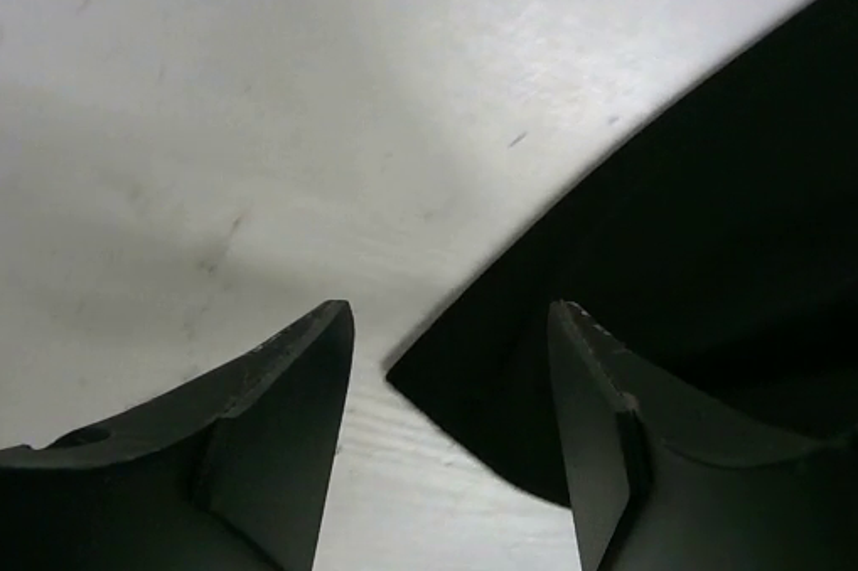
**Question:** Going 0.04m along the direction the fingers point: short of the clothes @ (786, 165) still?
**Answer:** Yes.

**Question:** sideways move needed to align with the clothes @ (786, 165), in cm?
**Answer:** Right by 10.2cm.

